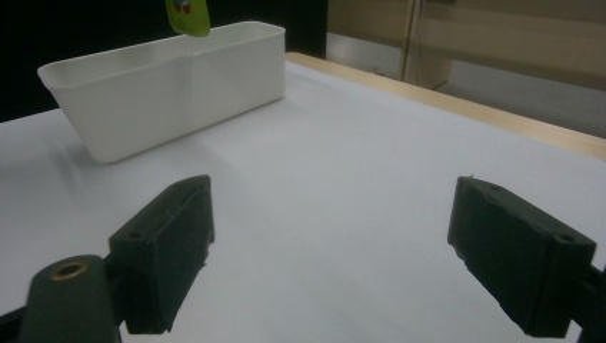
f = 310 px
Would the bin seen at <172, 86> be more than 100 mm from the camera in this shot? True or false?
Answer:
true
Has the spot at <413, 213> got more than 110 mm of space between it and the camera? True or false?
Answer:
true
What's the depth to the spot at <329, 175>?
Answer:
315 mm
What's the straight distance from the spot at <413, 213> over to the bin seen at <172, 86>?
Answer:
284 mm
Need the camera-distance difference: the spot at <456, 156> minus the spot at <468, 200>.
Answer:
239 mm
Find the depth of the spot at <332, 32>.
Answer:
2015 mm
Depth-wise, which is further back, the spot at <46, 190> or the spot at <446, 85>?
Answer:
the spot at <446, 85>
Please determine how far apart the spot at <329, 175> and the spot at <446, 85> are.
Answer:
2162 mm
